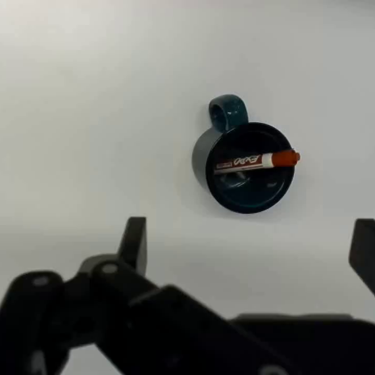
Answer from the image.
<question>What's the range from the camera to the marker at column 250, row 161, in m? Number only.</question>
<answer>0.439</answer>
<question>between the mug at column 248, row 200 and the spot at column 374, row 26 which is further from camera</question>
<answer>spot at column 374, row 26</answer>
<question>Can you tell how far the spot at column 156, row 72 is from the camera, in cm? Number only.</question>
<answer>46.8</answer>
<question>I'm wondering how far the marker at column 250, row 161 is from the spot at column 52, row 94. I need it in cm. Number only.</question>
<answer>24.5</answer>
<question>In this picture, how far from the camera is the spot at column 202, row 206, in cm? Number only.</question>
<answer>51.8</answer>
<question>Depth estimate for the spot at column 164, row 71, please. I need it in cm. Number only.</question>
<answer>47.0</answer>
